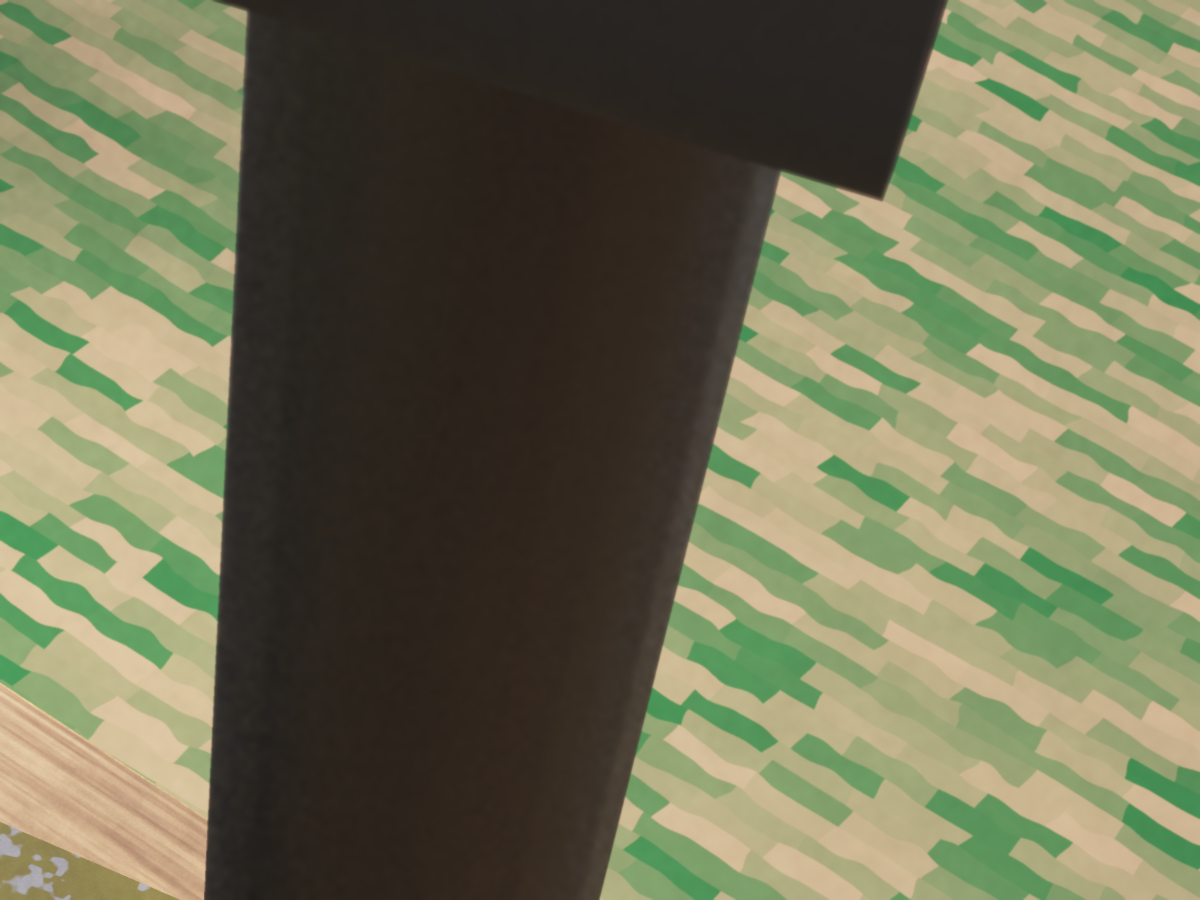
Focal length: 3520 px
Prompt: What's the distance from my viewpoint to the surface at (511, 468)? Report lengths in cm.
Response: 31 cm.

Prompt: distance the surface at (511, 468) and the surface at (642, 881)
Report lengths in cm.
Response: 161 cm.

Prompt: Which is nearer to us in this shot, the surface at (696, 5) or the surface at (1071, 74)?
Response: The surface at (696, 5).

Prompt: What distance is there between the surface at (772, 262) and the surface at (1071, 74)? Report lengths in cm.
Response: 35 cm.

Prompt: How far into the scene is the surface at (772, 262), counting from the camera? Report lengths in cm.
Response: 232 cm.

Prompt: What's the depth of the surface at (642, 881) in this frame? Report lengths in cm.
Response: 190 cm.

Prompt: i need the depth for the surface at (388, 753)
Report lengths in cm.
Response: 36 cm.

